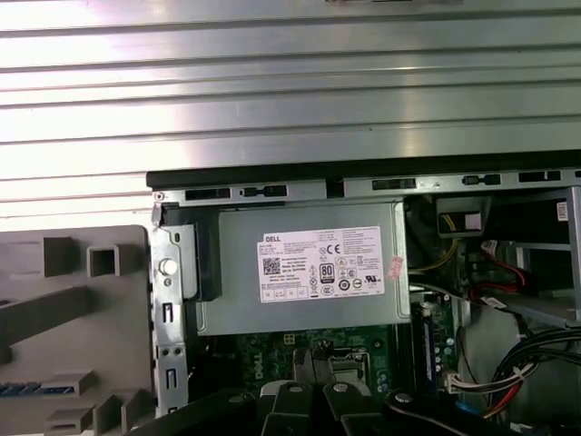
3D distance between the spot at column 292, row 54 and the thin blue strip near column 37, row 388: 43.0 cm.
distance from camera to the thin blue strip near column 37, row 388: 35.1 cm.
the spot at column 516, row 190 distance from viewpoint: 22.4 cm.
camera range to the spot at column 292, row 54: 38.7 cm.
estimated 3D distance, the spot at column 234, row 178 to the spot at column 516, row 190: 17.6 cm.
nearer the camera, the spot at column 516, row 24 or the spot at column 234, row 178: The spot at column 234, row 178.
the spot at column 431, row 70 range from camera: 39.1 cm.
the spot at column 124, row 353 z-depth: 36.8 cm.
